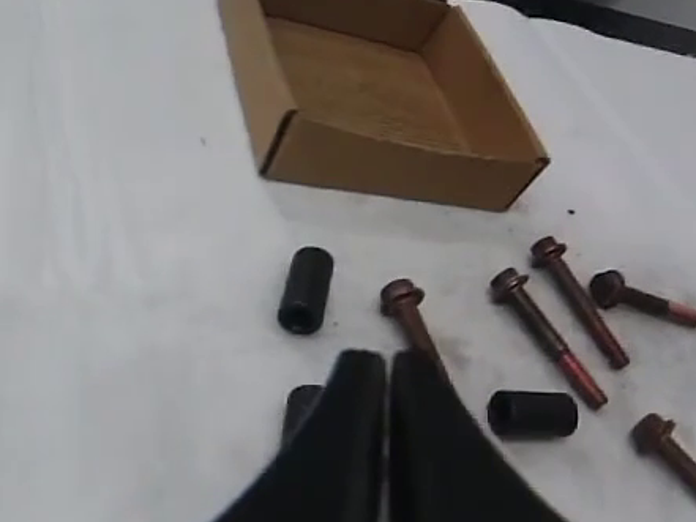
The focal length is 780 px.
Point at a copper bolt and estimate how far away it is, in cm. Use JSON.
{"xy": [609, 289], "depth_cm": 40.2}
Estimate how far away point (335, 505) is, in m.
0.075
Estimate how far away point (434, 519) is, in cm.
7.3
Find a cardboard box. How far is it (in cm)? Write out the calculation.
Location: (371, 90)
Edge pixels: (229, 52), (534, 133)
Span in the image = sqrt((534 - 229)**2 + (133 - 52)**2) = 316 px
True span ~ 17.1 cm
Distance from the camera = focal length * true span / span in the image = 780 * 17.1 / 316 = 42.2 cm
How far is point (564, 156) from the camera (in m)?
0.515
